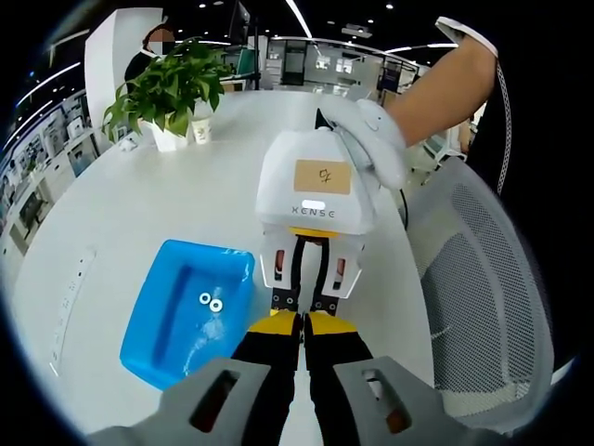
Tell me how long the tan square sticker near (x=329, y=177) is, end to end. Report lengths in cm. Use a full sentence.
The longest measurement of the tan square sticker near (x=329, y=177) is around 2.6 cm.

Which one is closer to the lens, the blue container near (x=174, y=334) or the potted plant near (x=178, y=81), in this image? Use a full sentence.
In the depth comparison of the blue container near (x=174, y=334) and the potted plant near (x=178, y=81), the closer one is the blue container.

